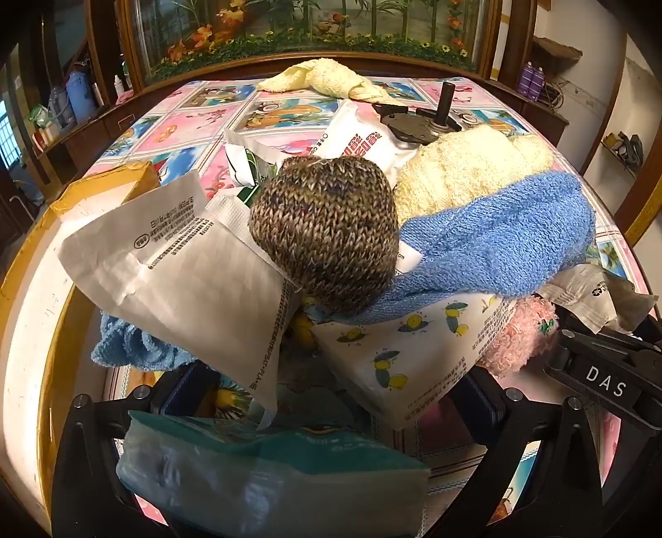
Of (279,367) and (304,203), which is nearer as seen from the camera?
(304,203)

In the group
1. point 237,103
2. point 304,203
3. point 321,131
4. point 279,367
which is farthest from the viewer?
point 237,103

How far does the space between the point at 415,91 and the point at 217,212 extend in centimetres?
46.8

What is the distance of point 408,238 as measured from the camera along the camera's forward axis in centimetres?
10.0

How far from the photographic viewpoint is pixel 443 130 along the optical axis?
13.1cm

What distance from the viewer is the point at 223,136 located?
24.5cm

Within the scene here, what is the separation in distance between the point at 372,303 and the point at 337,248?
0.101ft

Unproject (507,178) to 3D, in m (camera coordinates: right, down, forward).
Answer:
(0.076, -0.040, 0.084)

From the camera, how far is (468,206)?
0.086m

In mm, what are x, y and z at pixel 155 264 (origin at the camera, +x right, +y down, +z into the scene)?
(-49, -2, 60)

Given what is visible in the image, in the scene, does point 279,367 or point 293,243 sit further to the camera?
point 279,367

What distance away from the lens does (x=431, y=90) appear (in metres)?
0.375

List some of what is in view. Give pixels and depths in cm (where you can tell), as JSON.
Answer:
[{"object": "brown knitted hat", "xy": [326, 231], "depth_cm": 6.3}, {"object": "blue towel", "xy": [496, 244], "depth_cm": 8.1}, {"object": "teal bag", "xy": [269, 475]}, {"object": "post", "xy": [426, 120], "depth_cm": 13.9}, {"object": "lemon-print pack", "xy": [396, 352], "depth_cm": 7.4}, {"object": "glass cabinet", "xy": [289, 32]}]

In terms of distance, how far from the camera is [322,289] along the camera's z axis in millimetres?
73

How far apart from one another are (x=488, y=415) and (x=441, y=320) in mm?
37

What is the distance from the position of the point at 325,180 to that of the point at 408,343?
54 mm

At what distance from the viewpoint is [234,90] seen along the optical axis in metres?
0.378

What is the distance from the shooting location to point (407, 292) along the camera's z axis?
8.6cm
